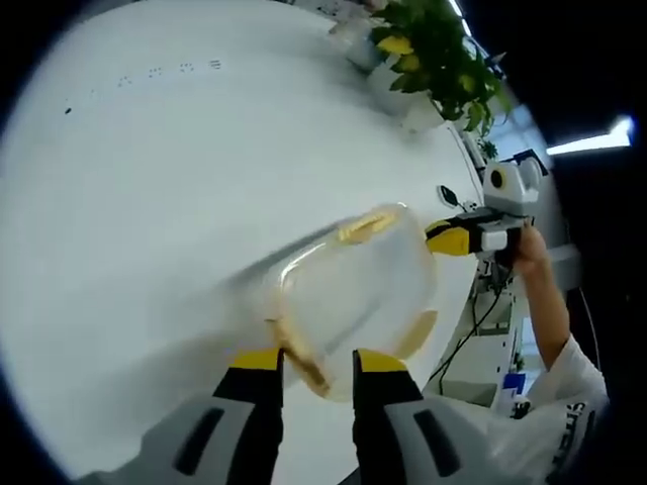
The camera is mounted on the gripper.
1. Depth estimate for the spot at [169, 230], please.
13.8 cm, roughly.
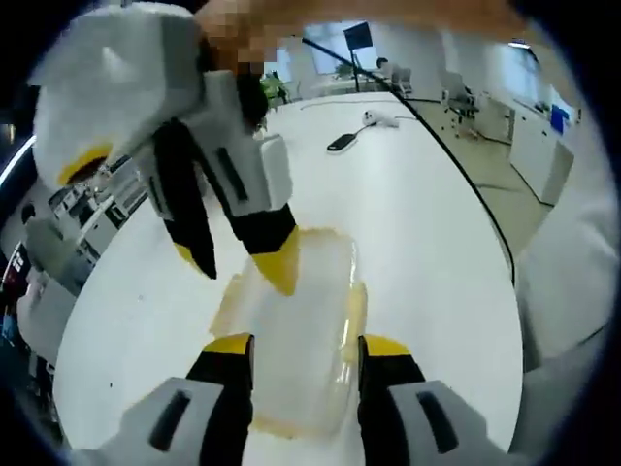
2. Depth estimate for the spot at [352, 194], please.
34.5 cm, roughly.
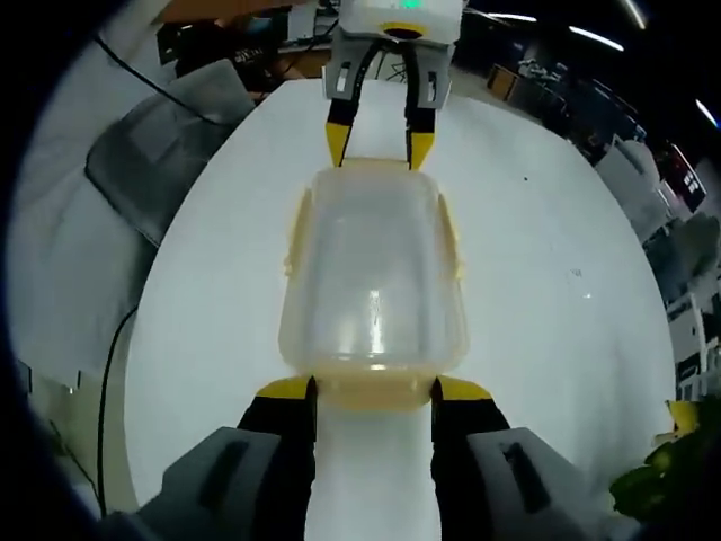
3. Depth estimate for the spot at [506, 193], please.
33.7 cm, roughly.
